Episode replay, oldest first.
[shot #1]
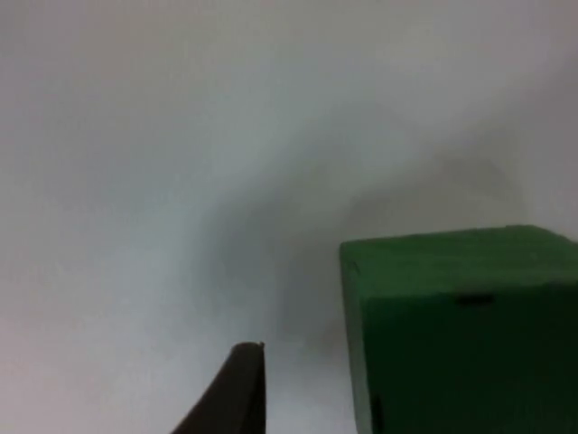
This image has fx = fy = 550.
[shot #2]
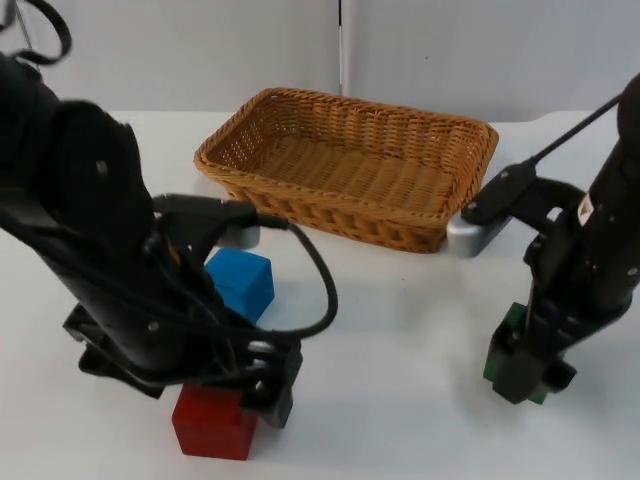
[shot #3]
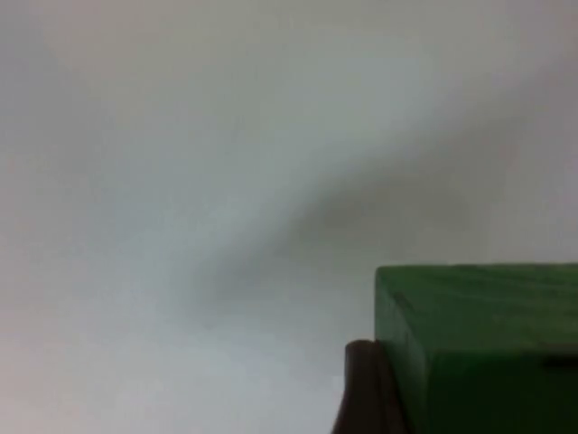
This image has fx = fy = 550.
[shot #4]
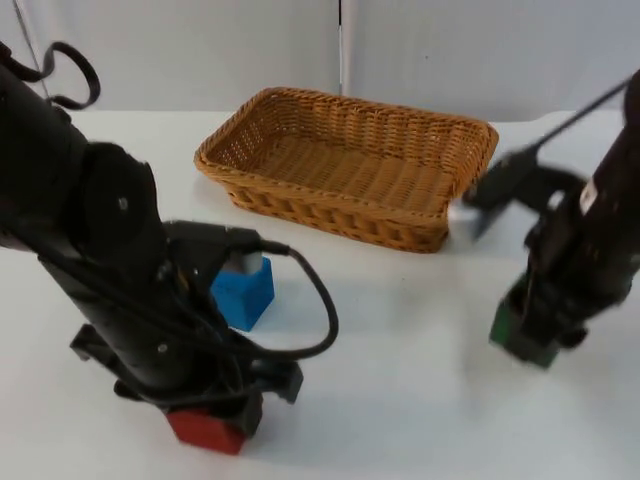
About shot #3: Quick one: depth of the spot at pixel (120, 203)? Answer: around 5.9 inches
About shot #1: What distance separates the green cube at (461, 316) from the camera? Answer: around 3.7 inches
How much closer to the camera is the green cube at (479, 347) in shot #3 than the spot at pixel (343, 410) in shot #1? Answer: 2.8 inches
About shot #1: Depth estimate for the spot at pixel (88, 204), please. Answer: around 5.6 inches
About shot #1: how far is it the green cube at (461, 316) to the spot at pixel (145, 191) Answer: around 3.3 inches
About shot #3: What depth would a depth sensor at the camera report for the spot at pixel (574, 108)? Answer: around 5.7 inches
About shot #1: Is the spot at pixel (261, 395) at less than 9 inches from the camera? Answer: yep
